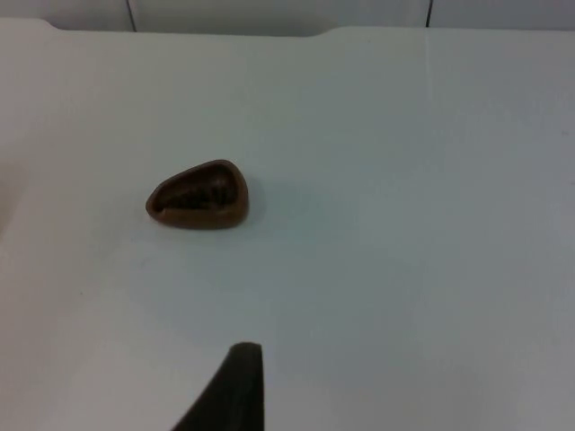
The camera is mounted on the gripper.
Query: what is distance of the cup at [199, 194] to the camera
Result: 0.526 meters
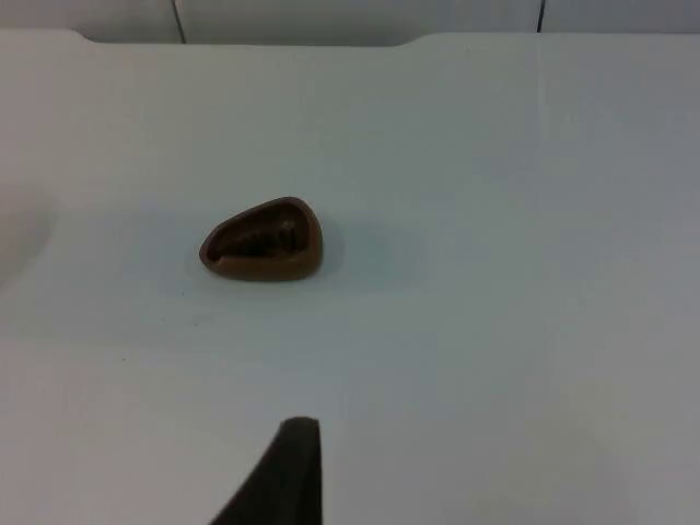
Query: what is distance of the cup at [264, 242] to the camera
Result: 0.520 meters
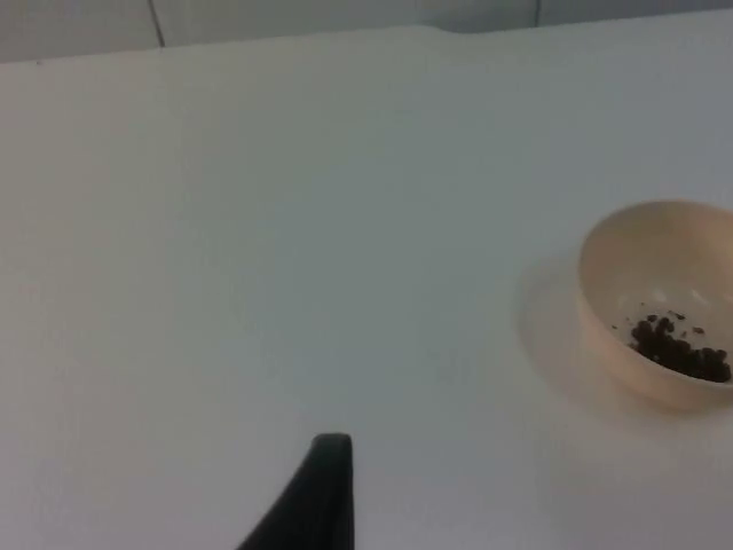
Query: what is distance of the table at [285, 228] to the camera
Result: 0.550 meters
